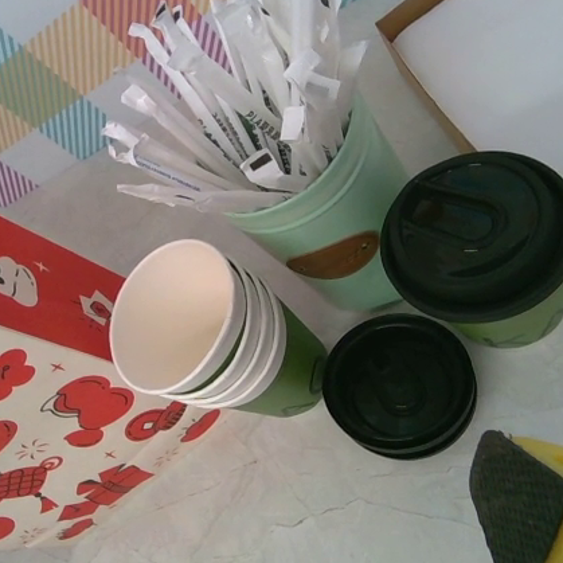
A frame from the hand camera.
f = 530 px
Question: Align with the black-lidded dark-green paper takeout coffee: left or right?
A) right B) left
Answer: A

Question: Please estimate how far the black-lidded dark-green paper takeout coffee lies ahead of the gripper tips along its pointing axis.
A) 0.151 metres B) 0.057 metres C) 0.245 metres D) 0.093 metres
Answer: A

